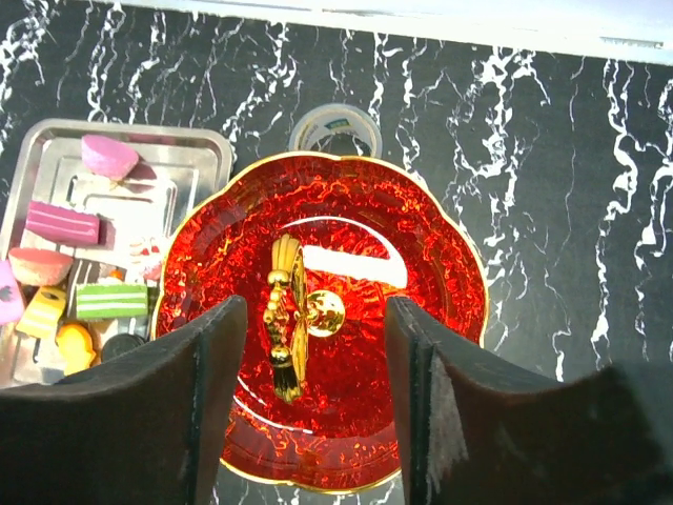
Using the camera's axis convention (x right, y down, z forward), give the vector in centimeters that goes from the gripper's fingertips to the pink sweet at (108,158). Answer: (-23.3, -12.0, 28.5)
